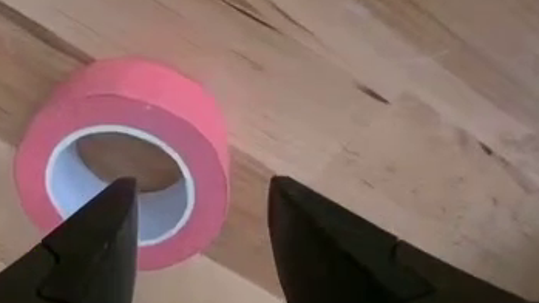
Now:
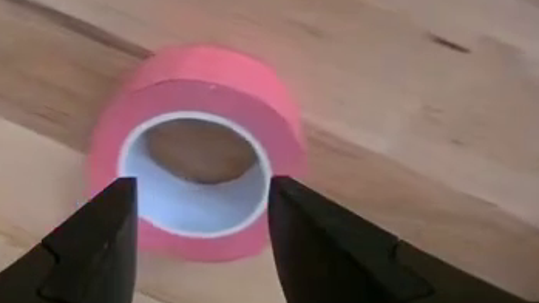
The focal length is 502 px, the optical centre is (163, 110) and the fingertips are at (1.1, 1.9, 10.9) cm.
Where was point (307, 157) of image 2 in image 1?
[229, 182]
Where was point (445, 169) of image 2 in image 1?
[354, 206]
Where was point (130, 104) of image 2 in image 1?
[67, 108]
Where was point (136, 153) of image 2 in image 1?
[69, 156]
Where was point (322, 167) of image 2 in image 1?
[245, 191]
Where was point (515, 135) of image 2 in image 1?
[418, 183]
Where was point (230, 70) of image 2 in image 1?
[169, 91]
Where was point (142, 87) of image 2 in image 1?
[82, 94]
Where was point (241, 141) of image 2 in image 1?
[169, 159]
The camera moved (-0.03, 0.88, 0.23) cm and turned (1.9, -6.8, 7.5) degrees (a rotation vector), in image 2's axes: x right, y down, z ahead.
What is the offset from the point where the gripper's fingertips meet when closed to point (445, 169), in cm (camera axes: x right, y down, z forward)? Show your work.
In image 1: (354, 206)
Lens distortion: small
Without the rotation = (354, 206) rotated by (-1.9, 6.8, -7.5) degrees = (440, 198)
Parallax in y = 198 − 169 = 29 px
Pixels from centre = 198 − 110 = 88 px
Depth = (focal length × move down − pixels from centre × move ahead) ÷ parallax = (502 × 0.88 − 88 × 0.23) ÷ 29 = (441.76 − 20.24) ÷ 29 = 421.52 ÷ 29 = 14.5 cm
Right of the camera = (x − centre x) × depth ÷ focal length = (445 − 163) × 14.5 ÷ 502 = 8.1 cm
Down from the camera = (y − centre y) × depth ÷ focal length = (169 − 110) × 14.5 ÷ 502 = 1.7 cm
From the fingertips = (right, down, depth) − fingertips = (8.1, 1.7, 14.5) − (1.1, 1.9, 10.9) = (7.0, -0.2, 3.6) cm
Between the fingers? no
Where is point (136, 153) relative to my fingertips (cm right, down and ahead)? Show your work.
In image 1: (69, 156)
Lens distortion: small
Without the rotation = (69, 156) rotated by (-1.9, 6.8, -7.5) degrees = (137, 180)
Parallax in y = 180 − 153 = 27 px
Pixels from centre = 180 − 110 = 70 px
Depth = (focal length × move down − pixels from centre × move ahead) ÷ parallax = (502 × 0.88 − 70 × 0.23) ÷ 27 = (441.76 − 16.1) ÷ 27 = 425.66 ÷ 27 = 15.8 cm
Right of the camera = (x − centre x) × depth ÷ focal length = (136 − 163) × 15.8 ÷ 502 = -0.8 cm
Down from the camera = (y − centre y) × depth ÷ focal length = (153 − 110) × 15.8 ÷ 502 = 1.4 cm
From the fingertips = (right, down, depth) − fingertips = (-0.8, 1.4, 15.8) − (1.1, 1.9, 10.9) = (-1.9, -0.5, 4.9) cm
Between the fingers? no
